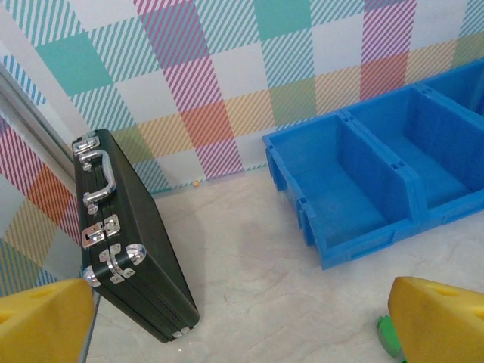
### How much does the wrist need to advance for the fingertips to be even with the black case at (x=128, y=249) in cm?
about 16.7 centimeters

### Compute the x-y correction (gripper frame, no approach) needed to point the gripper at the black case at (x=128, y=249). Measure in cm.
left by 10.8 centimeters; down by 11.7 centimeters

